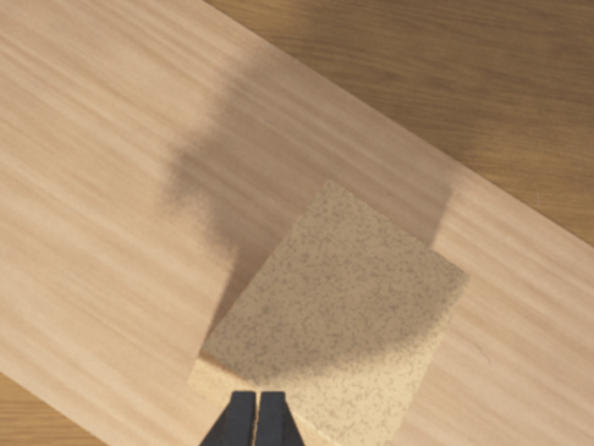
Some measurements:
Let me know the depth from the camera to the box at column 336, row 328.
Close to 19.0 centimeters.
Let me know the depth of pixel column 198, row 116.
Close to 29.8 centimeters.
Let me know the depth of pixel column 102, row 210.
Close to 25.9 centimeters.
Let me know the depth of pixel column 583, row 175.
Close to 35.8 centimeters.
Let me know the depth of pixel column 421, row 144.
Close to 33.0 centimeters.
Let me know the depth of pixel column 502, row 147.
Close to 35.1 centimeters.
